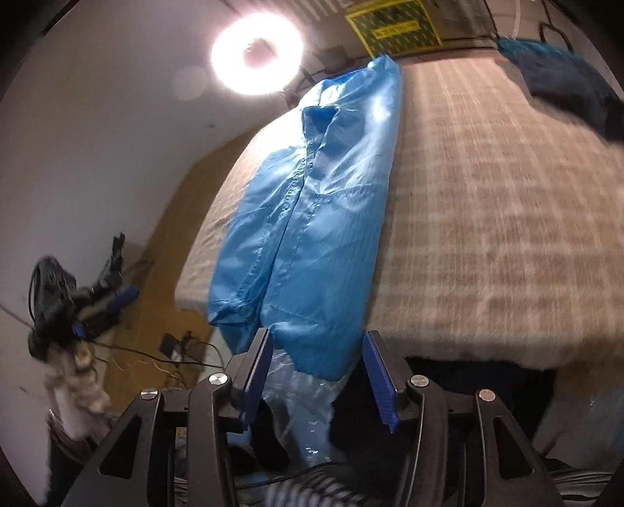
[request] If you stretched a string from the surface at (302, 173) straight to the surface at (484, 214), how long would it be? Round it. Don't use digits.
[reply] twenty-six centimetres
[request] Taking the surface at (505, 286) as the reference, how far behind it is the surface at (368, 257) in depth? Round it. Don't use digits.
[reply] seven centimetres
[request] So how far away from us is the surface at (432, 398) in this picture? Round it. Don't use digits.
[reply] six centimetres
